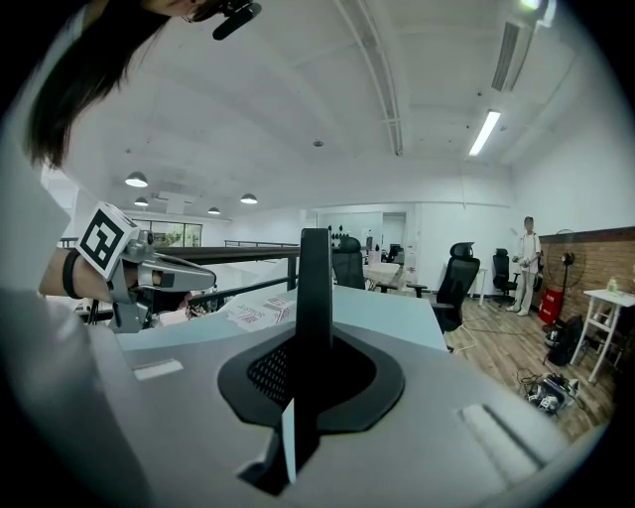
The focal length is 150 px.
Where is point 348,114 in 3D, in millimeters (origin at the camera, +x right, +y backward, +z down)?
(620, -2336, -2645)

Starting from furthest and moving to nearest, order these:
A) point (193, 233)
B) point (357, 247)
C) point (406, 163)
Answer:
point (193, 233) → point (406, 163) → point (357, 247)

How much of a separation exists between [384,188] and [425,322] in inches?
143.93

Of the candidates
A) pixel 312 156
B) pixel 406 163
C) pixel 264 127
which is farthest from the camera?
pixel 312 156

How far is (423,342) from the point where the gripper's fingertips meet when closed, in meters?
0.516

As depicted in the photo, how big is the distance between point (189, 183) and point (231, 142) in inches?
132.78

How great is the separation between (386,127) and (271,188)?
4242 millimetres

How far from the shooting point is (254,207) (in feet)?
18.894

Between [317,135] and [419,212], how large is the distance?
3.050 metres

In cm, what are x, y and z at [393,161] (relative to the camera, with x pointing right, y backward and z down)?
(194.3, -325.8, -222.0)

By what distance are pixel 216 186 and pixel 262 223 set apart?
2640 mm

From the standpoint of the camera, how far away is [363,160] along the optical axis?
3656mm

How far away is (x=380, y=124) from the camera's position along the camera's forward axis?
2.474 metres

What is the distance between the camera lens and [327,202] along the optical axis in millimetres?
4186

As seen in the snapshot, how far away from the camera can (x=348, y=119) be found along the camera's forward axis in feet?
8.129

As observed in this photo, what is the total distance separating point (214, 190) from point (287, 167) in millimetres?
3874

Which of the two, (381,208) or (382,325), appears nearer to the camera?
(382,325)

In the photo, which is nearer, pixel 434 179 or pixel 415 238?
pixel 434 179

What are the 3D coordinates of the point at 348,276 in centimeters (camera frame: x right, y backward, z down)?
(31.1, -144.9, 28.4)

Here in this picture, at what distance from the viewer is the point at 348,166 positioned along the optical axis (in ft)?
12.706

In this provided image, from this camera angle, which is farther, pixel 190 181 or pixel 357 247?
pixel 190 181

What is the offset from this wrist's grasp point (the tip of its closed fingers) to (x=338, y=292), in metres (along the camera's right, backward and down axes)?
(0.142, -0.809, 0.228)

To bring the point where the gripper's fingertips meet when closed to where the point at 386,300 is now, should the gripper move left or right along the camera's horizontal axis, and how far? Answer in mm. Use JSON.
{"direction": "right", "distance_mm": 403}

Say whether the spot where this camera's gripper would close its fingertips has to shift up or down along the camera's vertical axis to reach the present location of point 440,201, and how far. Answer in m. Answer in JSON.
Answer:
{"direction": "up", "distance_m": 1.105}

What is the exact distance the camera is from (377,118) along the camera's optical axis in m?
2.316

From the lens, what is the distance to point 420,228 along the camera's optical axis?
3.194m

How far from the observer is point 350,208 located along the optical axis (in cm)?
538.4
